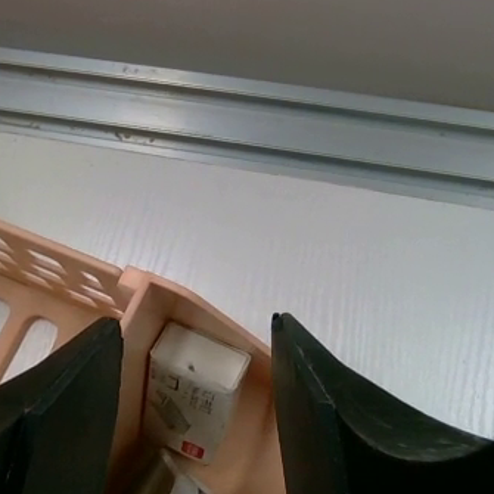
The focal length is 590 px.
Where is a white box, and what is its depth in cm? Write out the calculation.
Location: (196, 390)
Opposite edges: (147, 375), (233, 411)
Apparent size = sqrt((233 - 147)^2 + (411 - 375)^2) = 93 px
Real size: about 2.9 cm
Distance = focal length * real size / apparent size = 590 * 2.9 / 93 = 18.4 cm
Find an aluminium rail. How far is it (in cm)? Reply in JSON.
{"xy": [214, 117], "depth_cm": 30.5}
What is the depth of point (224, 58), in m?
0.326
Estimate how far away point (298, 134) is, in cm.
29.8
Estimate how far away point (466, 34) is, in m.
0.280
